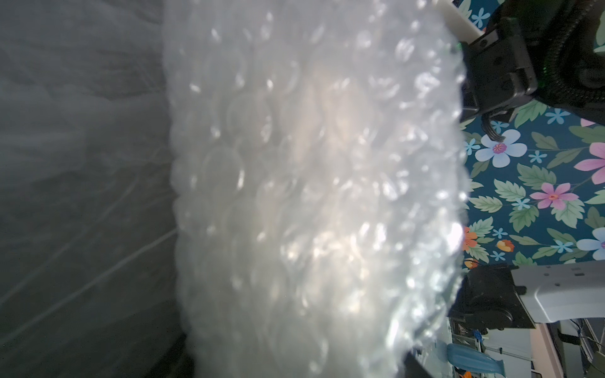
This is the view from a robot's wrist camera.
Could you estimate how far the surface at (x=522, y=120) is from the camera, in millimeters?

Its depth is about 448 millimetres.

The surface at (x=407, y=361) is how far from the camera, in millimeters?

Close to 66 millimetres.

does the surface at (x=113, y=149) exceed 96 millimetres in distance from the camera
Write 1 for yes and 0 for no.

0

The surface at (x=141, y=86) is how far from the camera, in millimeters?

75 millimetres, roughly.

